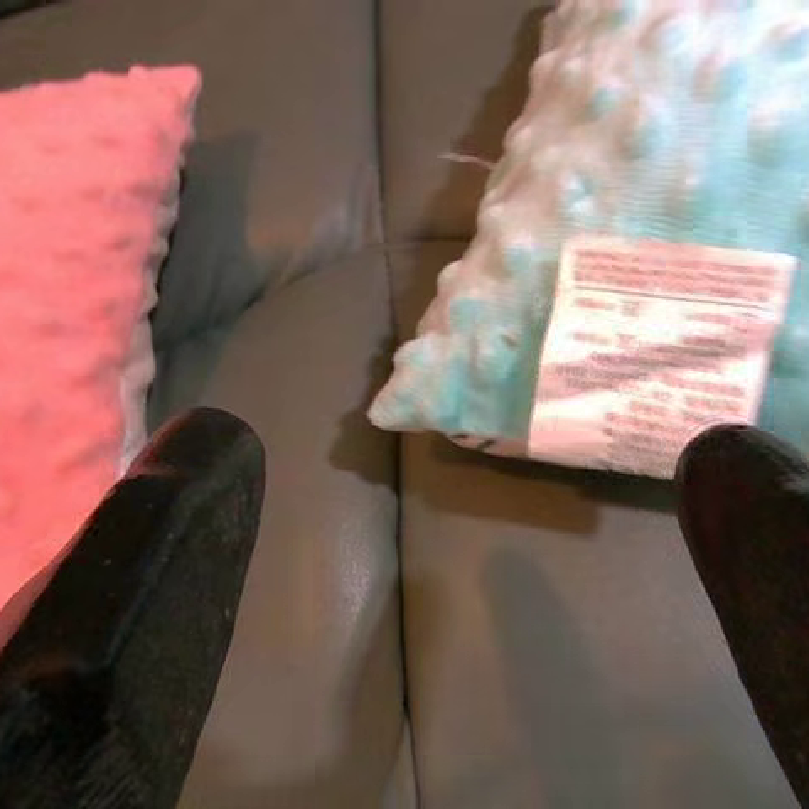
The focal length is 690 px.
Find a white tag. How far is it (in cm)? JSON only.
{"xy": [656, 349], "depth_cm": 16.7}
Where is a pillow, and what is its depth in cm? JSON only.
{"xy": [31, 194], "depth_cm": 22.3}
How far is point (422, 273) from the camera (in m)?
0.283
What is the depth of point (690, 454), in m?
0.102
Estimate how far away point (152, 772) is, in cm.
6.7
